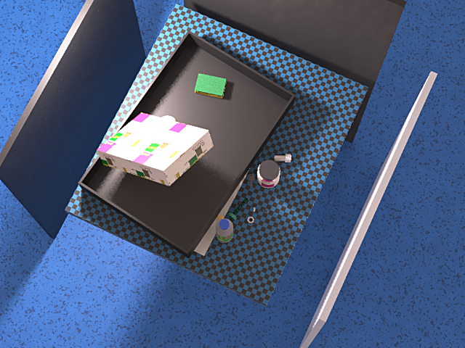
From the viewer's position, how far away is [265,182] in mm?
3001

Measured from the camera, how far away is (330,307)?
268.5 cm

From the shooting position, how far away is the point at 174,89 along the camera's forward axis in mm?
3152

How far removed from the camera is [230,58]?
10.186 feet

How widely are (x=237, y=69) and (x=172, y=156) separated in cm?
47.9

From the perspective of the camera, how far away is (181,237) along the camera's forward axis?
3.022 meters

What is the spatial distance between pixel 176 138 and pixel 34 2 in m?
1.479

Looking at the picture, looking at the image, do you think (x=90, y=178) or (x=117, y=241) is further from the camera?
(x=117, y=241)

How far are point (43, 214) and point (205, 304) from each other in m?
0.701

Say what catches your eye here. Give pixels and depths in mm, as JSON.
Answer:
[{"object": "sponge", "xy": [211, 85], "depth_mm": 3127}, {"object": "box", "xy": [155, 148], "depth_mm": 2884}]

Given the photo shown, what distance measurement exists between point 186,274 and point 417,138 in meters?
1.057

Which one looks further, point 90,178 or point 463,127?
point 463,127

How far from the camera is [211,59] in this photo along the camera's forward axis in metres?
3.179

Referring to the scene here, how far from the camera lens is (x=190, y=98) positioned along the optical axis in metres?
3.143

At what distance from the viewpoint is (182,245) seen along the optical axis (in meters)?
3.015

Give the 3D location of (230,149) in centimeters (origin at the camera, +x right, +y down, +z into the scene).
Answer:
(-0.6, -7.6, 309.7)

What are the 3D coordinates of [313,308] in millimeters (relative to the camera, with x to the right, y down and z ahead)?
(306, 508, 3731)

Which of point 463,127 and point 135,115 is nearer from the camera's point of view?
point 135,115
